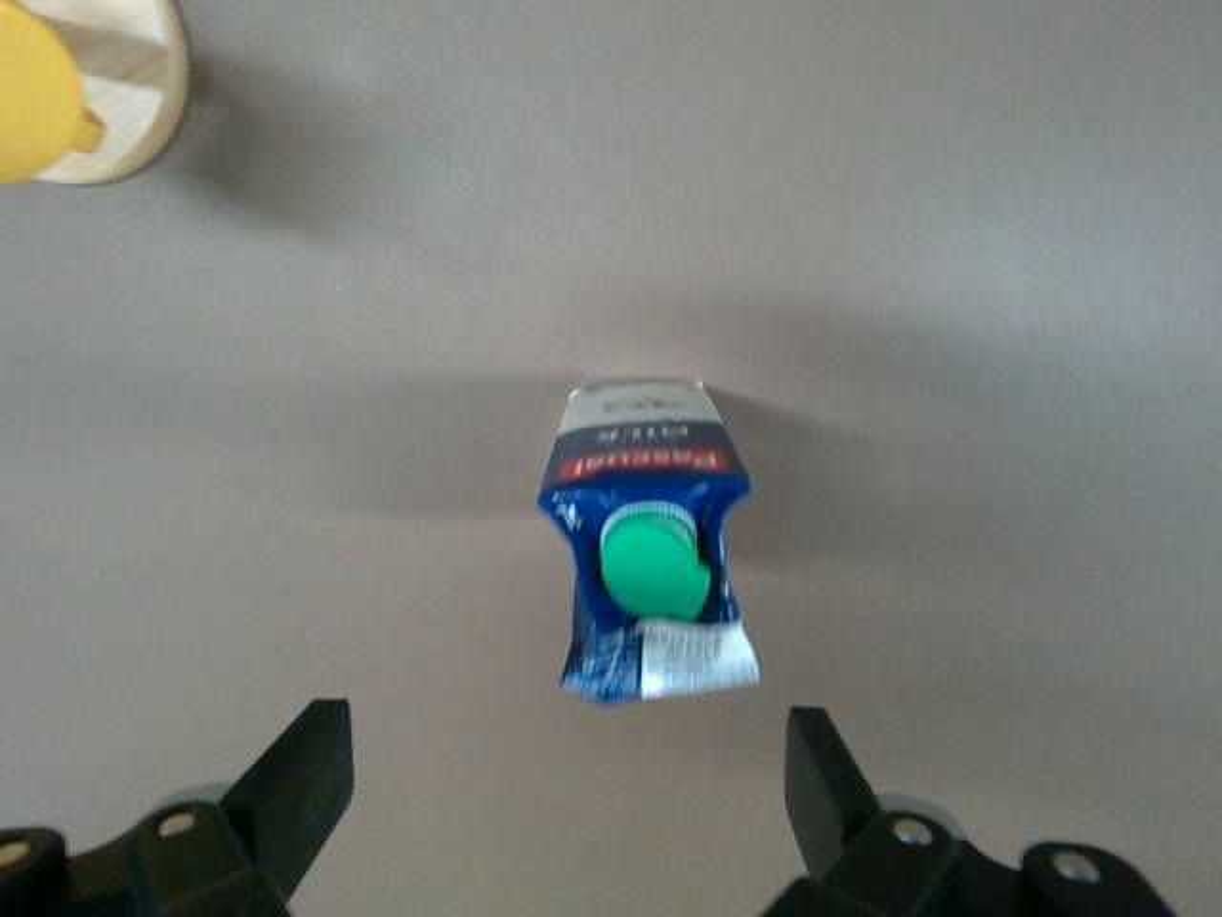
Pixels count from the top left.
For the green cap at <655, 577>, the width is 3 centimetres.
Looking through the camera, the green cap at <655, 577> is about 22 centimetres away.
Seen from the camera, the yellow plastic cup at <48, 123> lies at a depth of 25 centimetres.
